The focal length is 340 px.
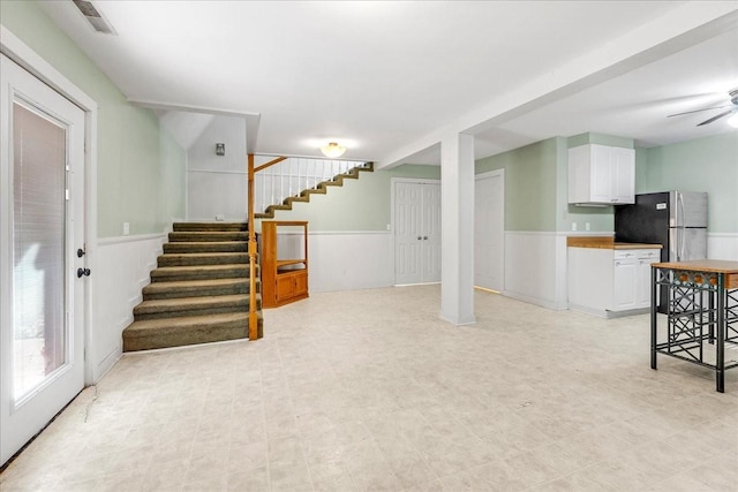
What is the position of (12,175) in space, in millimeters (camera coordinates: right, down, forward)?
(-1868, -368, 1797)

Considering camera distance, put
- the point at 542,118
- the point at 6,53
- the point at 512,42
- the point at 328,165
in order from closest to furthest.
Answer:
the point at 6,53, the point at 512,42, the point at 542,118, the point at 328,165

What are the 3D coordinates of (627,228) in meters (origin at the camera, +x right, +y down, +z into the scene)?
(3.84, -0.26, 5.09)

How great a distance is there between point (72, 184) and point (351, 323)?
9.86 feet

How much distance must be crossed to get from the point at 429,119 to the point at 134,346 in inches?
155

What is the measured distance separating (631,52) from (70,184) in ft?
12.8

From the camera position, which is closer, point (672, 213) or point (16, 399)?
point (16, 399)

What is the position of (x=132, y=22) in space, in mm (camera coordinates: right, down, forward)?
(-1487, -1404, 2154)

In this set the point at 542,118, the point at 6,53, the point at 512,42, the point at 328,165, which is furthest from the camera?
the point at 328,165

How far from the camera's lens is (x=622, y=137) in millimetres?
4898

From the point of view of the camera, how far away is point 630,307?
4465 mm

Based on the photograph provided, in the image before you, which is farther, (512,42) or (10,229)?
(512,42)

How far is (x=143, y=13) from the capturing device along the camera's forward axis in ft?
6.76

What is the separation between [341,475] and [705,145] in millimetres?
6331

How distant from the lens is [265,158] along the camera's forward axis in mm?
6574

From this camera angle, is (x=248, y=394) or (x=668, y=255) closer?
(x=248, y=394)

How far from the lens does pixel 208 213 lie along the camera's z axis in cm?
682

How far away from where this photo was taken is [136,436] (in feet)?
6.47

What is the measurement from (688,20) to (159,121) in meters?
5.38

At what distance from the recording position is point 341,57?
2.59 m

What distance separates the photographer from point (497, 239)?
20.1 feet

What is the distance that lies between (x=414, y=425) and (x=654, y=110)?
167 inches

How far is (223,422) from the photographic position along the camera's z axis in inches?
83.0
